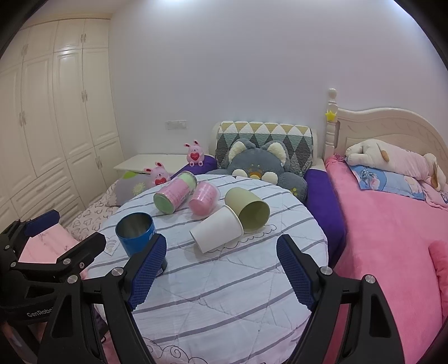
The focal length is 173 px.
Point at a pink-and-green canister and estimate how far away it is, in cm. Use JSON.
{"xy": [175, 195], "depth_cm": 42.5}
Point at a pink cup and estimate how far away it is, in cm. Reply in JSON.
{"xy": [203, 198], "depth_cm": 40.4}
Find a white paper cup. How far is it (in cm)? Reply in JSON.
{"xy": [217, 233], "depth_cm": 30.1}
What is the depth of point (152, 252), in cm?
9.4
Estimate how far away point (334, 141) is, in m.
0.99
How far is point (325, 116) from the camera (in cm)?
95.5
